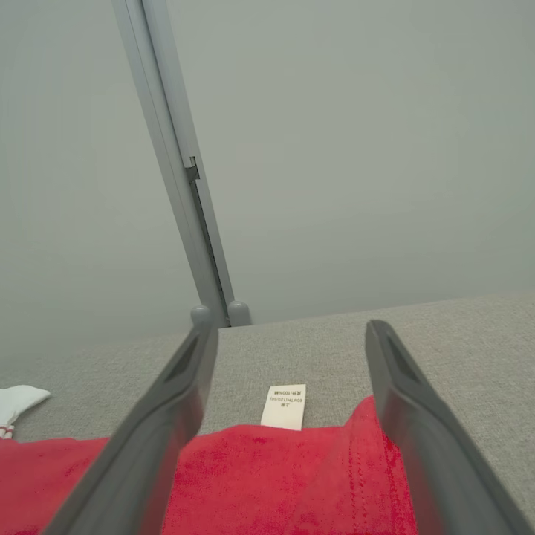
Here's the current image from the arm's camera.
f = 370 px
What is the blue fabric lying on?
The fabric is actually red, and it is lying on a grey textured surface.
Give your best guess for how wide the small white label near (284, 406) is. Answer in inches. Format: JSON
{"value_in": 1}
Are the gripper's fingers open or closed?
The gripper's fingers are open, with a wide gap between them.
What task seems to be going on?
The gripper seems to be reaching to grasp or handle a piece of cloth, perhaps a garment.
